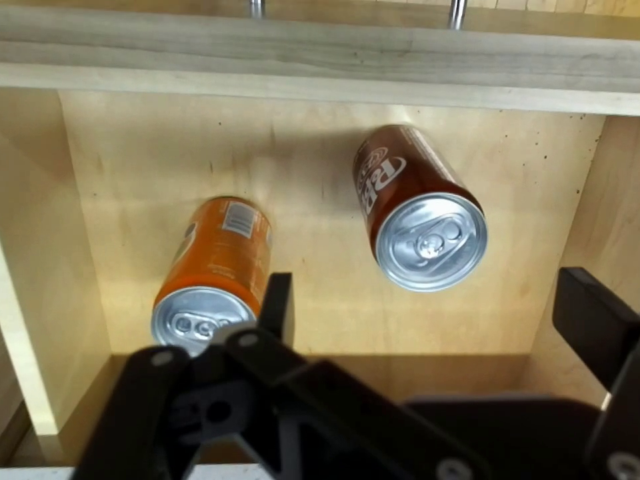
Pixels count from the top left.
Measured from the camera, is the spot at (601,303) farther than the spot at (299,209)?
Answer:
No.
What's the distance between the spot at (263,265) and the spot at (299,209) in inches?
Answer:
2.4 in.
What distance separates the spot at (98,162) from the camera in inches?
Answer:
12.6 in.
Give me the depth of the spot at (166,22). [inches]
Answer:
6.9 in.
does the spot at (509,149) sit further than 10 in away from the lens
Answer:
Yes.
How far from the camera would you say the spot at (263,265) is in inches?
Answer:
11.5 in.
